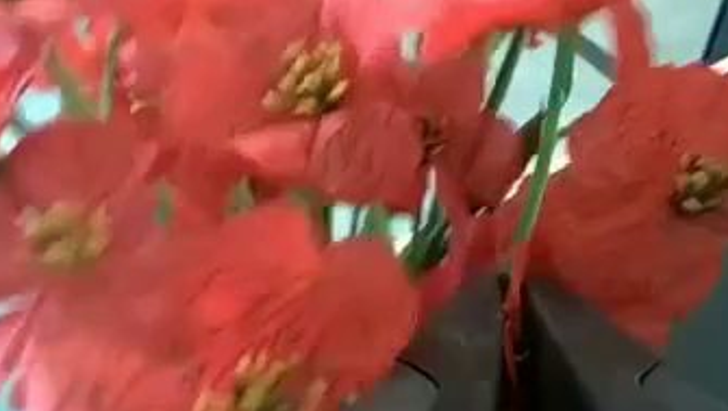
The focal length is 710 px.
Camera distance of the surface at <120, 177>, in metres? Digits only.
0.102
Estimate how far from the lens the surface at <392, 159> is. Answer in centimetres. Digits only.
10.0
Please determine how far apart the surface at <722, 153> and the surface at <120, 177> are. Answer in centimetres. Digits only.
8.5
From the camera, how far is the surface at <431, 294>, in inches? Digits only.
4.0
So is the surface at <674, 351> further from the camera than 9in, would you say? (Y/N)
Y
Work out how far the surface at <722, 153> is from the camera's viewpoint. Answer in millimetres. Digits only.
96
